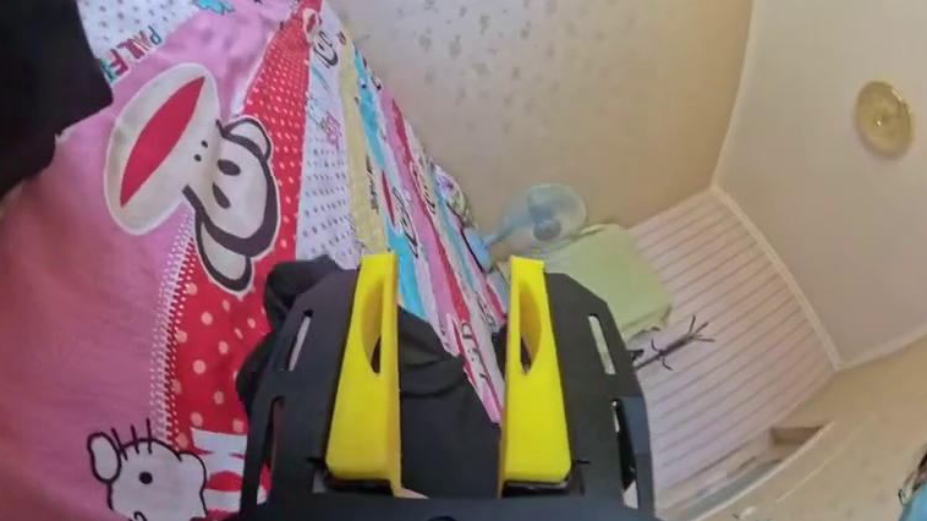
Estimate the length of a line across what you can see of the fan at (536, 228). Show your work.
True size ≈ 29.7 cm
Endpoints: (520, 196), (546, 247)
Apparent size = √((546 − 520)² + (247 − 196)²) = 57 px
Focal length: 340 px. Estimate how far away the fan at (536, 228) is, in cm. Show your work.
Distance from the camera = focal length × true size ÷ apparent size = 340 × 29.7 ÷ 57 = 177.2 cm
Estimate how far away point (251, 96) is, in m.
0.328
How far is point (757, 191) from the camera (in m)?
2.298
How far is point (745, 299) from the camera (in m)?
2.423
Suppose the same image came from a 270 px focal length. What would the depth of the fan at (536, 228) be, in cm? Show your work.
Distance from the camera = focal length × true size ÷ apparent size = 270 × 29.7 ÷ 57 = 140.7 cm
